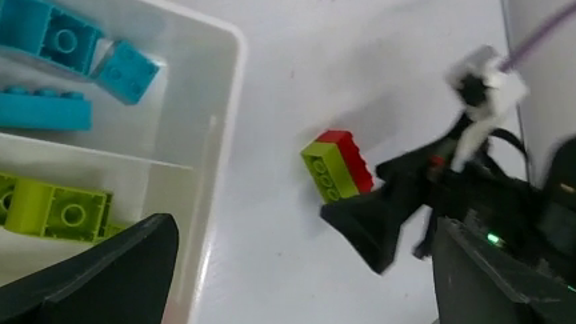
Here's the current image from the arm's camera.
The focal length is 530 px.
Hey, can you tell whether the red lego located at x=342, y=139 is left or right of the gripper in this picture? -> right
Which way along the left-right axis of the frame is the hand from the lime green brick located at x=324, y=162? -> left
